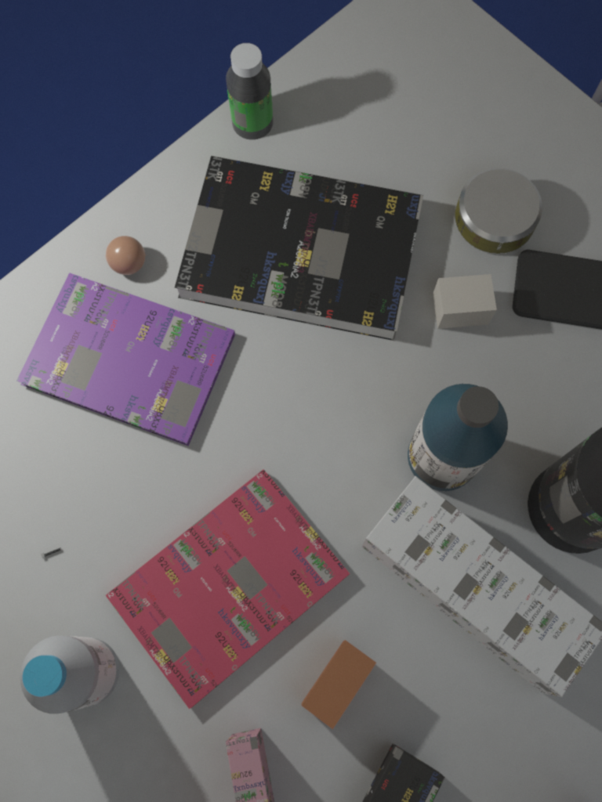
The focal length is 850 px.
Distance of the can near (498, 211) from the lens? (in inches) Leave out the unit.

34.1

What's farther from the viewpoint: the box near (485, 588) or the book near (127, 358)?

book

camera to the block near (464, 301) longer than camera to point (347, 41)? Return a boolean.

false

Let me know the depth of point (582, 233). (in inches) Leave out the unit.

35.3

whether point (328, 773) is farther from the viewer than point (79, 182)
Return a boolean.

false

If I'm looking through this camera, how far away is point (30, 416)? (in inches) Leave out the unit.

33.2

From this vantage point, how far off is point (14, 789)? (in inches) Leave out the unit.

29.4

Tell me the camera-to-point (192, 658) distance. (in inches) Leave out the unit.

30.1

